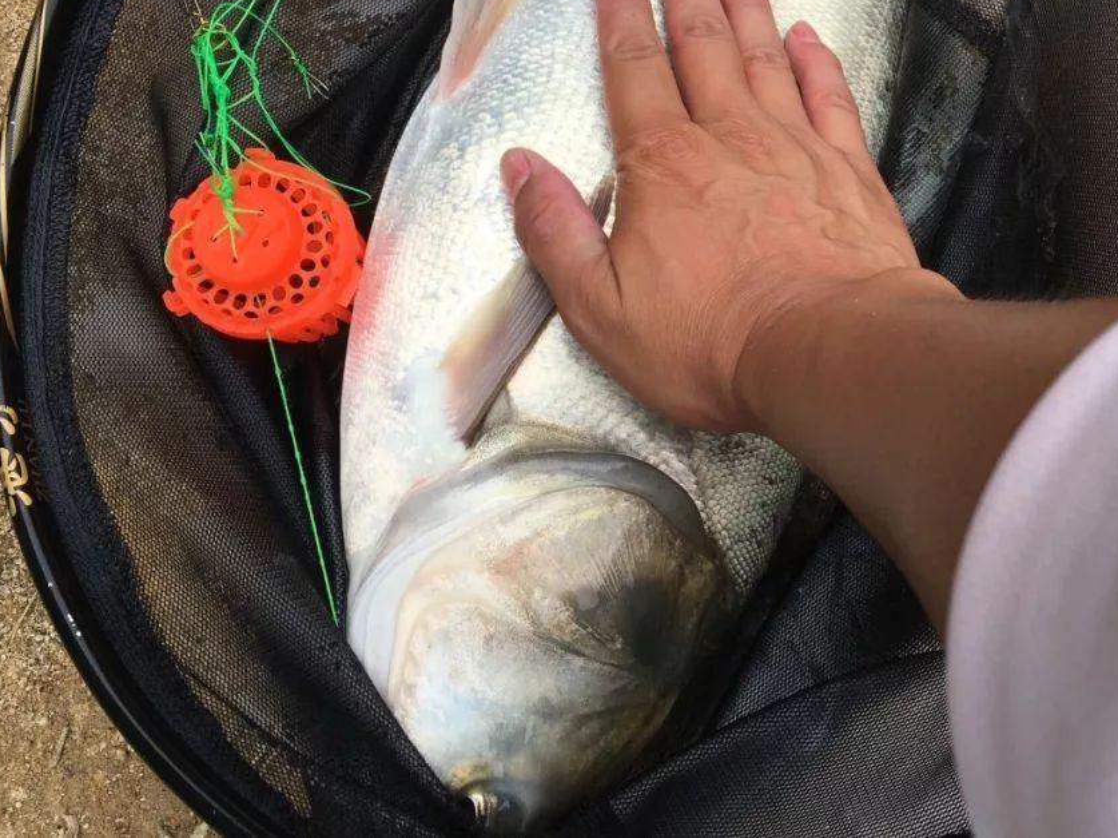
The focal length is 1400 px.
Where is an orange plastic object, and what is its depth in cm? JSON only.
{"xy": [266, 254], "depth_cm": 50.7}
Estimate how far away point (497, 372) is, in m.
0.519
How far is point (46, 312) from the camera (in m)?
0.486
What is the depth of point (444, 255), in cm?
53.4
